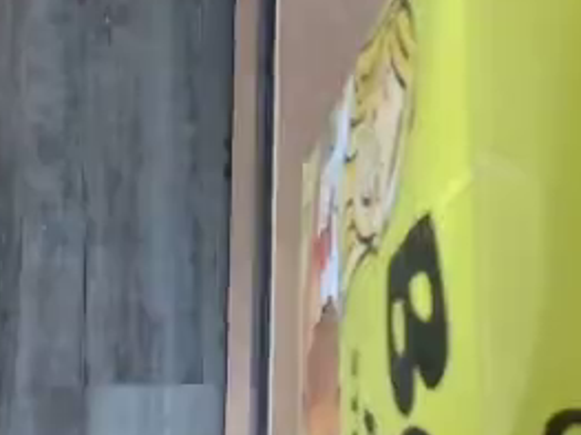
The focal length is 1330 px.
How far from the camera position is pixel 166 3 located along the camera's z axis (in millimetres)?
1059

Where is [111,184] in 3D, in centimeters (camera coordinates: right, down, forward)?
(-13.7, -2.5, 102.4)

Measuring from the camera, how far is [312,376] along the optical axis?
0.771 ft

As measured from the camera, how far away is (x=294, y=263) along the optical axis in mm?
282

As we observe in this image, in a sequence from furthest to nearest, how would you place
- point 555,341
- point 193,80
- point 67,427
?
point 193,80 > point 67,427 > point 555,341

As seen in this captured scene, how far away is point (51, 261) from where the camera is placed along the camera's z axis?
100.8 cm

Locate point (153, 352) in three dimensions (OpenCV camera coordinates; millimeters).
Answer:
(-102, 101, 998)

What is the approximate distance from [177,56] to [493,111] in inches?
36.55

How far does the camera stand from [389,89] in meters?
0.17

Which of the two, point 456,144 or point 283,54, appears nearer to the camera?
point 456,144

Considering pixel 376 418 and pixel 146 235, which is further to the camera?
pixel 146 235

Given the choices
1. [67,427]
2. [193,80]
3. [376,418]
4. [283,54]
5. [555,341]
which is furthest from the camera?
[193,80]

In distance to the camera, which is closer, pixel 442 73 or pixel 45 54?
pixel 442 73

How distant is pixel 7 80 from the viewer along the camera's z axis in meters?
1.04

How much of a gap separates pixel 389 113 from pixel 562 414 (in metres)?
0.06

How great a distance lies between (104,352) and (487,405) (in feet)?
2.90

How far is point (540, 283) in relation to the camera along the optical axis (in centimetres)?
13.1

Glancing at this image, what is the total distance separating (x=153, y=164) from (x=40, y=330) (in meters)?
0.15

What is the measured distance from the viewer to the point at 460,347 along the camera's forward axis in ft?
0.44

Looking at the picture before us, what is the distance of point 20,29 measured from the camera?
104.7 cm

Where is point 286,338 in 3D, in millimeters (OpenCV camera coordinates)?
(-1, 26, 280)

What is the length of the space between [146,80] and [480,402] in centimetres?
93.2
